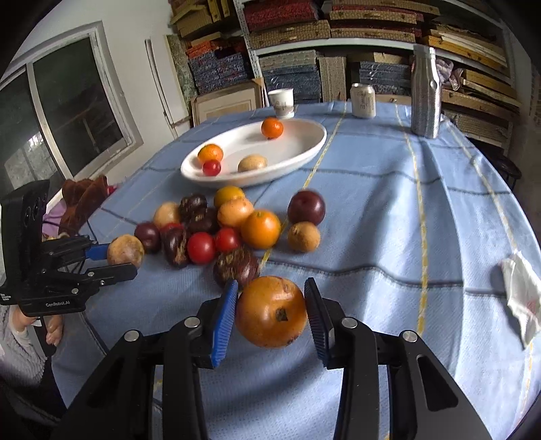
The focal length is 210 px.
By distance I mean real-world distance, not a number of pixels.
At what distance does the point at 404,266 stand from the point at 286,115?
530mm

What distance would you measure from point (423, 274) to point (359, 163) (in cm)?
20.1

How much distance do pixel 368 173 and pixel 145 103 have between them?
1.604 m

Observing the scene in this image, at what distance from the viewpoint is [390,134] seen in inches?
13.86

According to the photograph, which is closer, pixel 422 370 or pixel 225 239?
pixel 422 370

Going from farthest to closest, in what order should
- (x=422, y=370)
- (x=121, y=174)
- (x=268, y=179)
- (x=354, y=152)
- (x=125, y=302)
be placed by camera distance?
(x=121, y=174), (x=354, y=152), (x=268, y=179), (x=125, y=302), (x=422, y=370)

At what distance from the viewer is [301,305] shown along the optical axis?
0.358 feet

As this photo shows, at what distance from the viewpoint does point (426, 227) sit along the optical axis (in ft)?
0.571

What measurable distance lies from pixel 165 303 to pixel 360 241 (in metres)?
0.196

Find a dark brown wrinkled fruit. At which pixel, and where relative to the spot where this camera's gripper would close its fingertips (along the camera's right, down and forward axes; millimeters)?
(236, 267), offset (-31, -7, 40)

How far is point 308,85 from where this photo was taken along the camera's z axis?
1143 mm

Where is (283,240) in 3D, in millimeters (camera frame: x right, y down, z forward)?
(11, 9, 208)

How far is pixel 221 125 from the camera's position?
0.638m

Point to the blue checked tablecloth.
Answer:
[388,216]

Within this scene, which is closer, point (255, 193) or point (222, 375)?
point (222, 375)

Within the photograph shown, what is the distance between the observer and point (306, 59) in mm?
1007

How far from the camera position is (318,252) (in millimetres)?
189

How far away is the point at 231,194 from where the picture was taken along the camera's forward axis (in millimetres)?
233

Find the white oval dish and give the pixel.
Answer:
(304, 149)

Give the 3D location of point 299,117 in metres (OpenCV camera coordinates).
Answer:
(0.077, -0.317, 0.522)
